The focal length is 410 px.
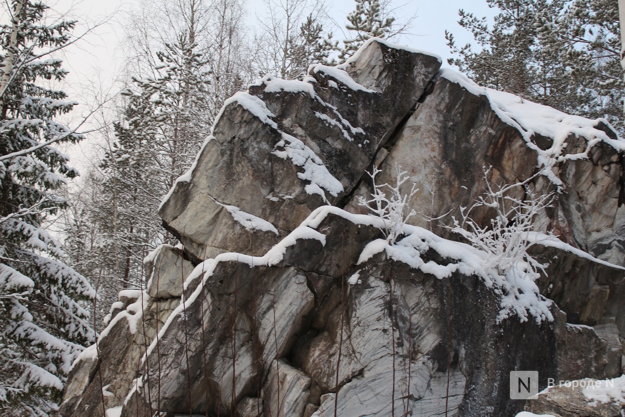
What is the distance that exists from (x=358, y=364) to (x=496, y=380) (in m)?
1.82

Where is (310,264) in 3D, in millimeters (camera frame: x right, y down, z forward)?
(-23, 718, 5203)

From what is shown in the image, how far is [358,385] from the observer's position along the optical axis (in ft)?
15.0

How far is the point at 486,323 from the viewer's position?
5145 millimetres

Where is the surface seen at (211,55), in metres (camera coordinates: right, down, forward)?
(-3.48, -5.25, 13.93)

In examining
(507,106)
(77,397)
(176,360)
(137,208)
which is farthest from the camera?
(137,208)

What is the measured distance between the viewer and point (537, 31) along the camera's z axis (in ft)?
40.8

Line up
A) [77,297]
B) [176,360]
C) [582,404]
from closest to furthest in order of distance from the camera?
[582,404]
[176,360]
[77,297]

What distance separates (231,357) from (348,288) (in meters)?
1.61

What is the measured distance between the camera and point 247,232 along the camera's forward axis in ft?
22.6

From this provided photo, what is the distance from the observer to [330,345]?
4.80 metres

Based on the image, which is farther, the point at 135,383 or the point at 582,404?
the point at 135,383

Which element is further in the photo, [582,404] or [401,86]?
[401,86]

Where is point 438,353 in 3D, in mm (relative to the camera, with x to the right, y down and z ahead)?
(1510, 1734, 4848)

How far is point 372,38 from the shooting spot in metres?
8.58

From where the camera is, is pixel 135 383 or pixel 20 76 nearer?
pixel 135 383

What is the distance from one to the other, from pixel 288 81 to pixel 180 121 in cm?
593

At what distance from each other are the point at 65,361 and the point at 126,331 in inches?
91.5

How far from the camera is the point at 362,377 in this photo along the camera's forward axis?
4.61 meters

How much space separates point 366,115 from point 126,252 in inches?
377

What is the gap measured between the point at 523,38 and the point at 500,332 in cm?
1411

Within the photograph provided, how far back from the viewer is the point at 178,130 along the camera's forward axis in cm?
1271

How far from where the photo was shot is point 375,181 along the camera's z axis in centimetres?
817
